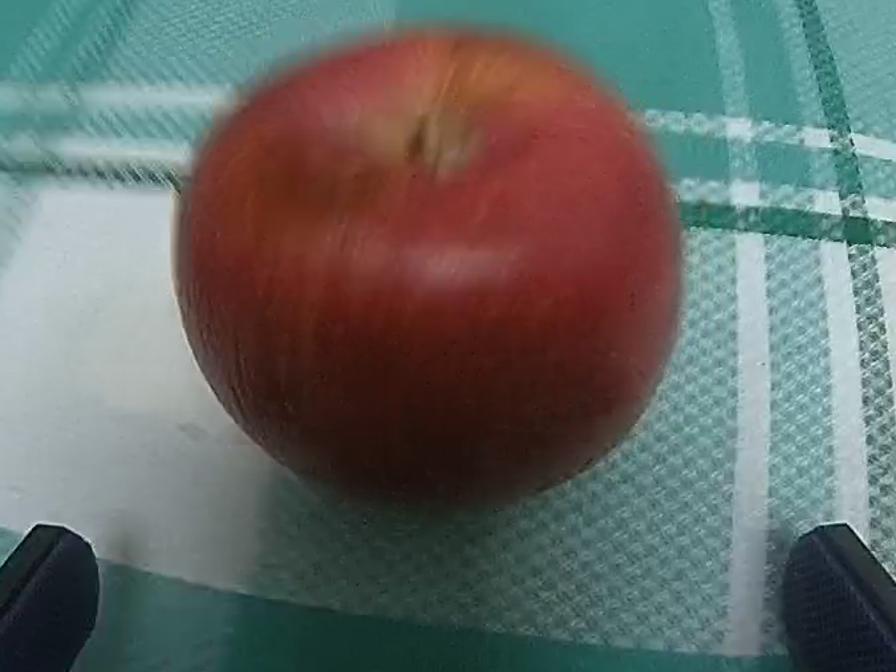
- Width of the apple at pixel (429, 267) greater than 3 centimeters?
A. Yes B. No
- A. Yes
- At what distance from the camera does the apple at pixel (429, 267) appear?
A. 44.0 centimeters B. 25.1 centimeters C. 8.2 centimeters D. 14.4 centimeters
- C. 8.2 centimeters
